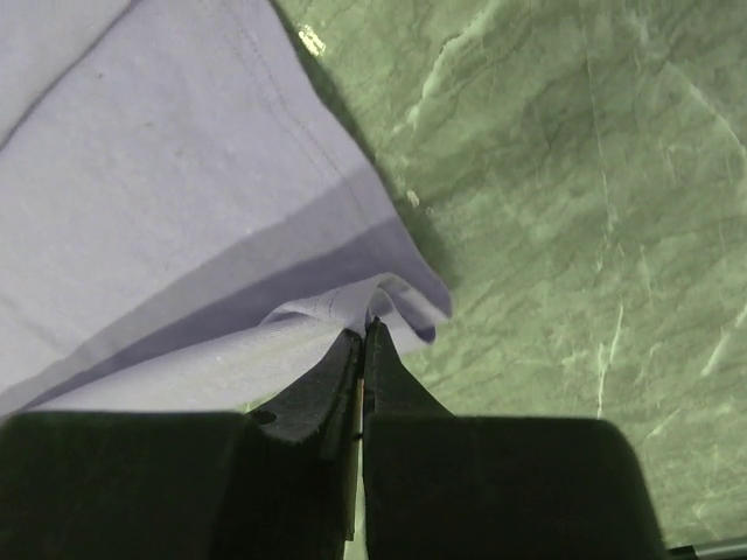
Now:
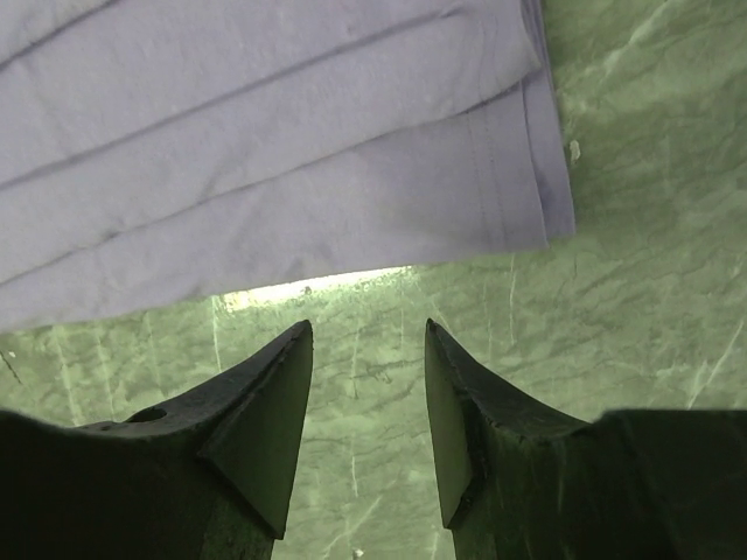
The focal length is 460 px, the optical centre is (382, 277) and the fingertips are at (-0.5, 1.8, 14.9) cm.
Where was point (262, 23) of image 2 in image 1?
[106, 166]
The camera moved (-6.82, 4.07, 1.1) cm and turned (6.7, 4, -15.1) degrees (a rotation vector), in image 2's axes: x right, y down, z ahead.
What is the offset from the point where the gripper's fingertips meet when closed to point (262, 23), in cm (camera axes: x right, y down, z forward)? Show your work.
In image 1: (106, 166)
Lens distortion: small
Corrected for the turn = (106, 166) rotated by (-6.7, -4, 15.1) degrees = (103, 145)
Disparity in x = 103 - 262 = -159 px
Pixels from centre = 103 - 382 = -279 px
Depth = (focal length × move right - pixels from centre × move ahead) / disparity = (460 × (-6.82) - (-279) × 1.1) / (-159) = (-3137.2 - (-306.9)) / (-159) = -2830.3 / (-159) = 17.8 cm
Right of the camera = (x - centre x) × depth / focal length = (262 - 382) × 17.8 / 460 = -4.6 cm
Down from the camera = (y - centre y) × depth / focal length = (23 - 277) × 17.8 / 460 = -9.8 cm
Offset = (right, down, depth) - fingertips = (-4.6, -9.8, 17.8) - (-0.5, 1.8, 14.9) = (-4.1, -11.6, 2.9) cm
Between the fingers? no
